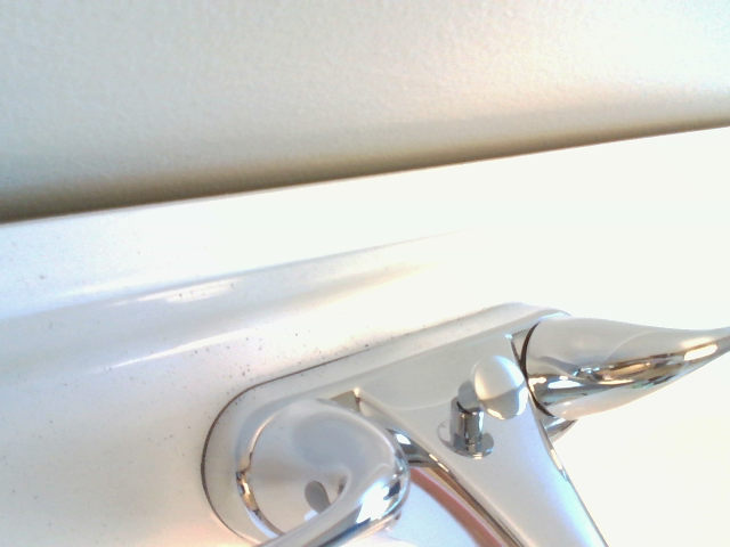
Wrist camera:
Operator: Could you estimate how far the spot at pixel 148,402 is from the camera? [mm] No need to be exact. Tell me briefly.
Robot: Estimated at 192 millimetres.
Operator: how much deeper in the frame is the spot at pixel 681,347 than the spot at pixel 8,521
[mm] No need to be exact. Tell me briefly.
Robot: Something like 33 millimetres.
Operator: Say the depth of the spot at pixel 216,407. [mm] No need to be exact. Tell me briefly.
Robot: 203 millimetres.
